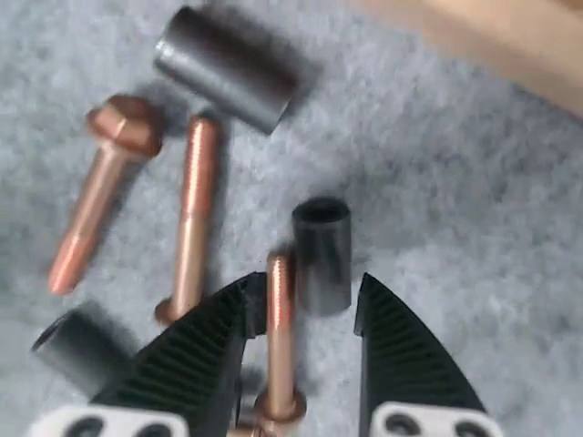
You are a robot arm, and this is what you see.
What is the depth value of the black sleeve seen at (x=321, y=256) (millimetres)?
Depth: 124 millimetres.
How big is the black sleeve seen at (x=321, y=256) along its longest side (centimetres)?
close to 3.8 centimetres
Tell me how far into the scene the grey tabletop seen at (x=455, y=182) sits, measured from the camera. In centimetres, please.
13.1 centimetres.
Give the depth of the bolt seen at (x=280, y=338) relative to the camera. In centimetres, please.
It's roughly 14.7 centimetres from the lens.
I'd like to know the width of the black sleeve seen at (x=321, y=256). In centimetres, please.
1.7 centimetres, roughly.
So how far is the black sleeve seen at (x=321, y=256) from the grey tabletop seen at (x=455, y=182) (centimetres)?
My estimate is 5.0 centimetres.
